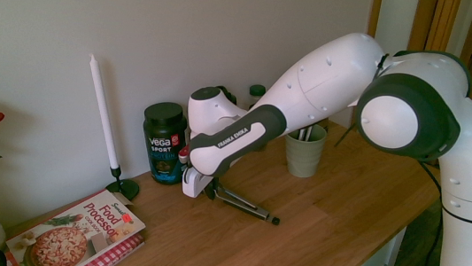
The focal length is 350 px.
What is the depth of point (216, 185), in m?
0.98
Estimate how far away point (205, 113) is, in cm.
78.5
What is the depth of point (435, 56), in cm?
48.8
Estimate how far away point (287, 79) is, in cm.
59.4
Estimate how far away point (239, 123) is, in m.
0.64
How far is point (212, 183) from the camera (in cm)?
96.1
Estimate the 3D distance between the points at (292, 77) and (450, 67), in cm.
22.0
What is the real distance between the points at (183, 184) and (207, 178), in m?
0.07
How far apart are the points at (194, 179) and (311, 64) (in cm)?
42.2
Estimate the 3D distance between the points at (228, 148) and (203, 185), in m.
0.26
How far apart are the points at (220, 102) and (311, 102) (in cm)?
25.7
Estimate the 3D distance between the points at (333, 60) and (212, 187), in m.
0.54
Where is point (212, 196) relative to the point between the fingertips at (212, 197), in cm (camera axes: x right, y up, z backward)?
0.3, 0.7, 2.5
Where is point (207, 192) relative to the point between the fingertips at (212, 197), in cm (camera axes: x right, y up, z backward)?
-1.2, 1.6, 2.1
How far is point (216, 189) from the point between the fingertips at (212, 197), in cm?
3.6
